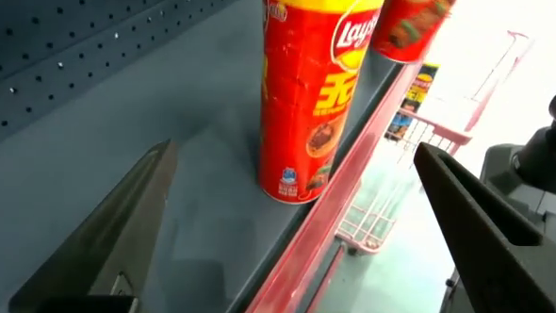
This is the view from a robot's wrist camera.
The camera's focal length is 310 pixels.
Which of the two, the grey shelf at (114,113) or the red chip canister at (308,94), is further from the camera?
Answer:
grey shelf
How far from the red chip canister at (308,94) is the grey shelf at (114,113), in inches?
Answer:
9.3
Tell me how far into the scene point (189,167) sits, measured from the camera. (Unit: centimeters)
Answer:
29.3
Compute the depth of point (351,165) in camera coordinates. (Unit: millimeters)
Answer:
316
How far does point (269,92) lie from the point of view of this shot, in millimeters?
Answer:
224
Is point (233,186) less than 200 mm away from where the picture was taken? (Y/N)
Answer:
N
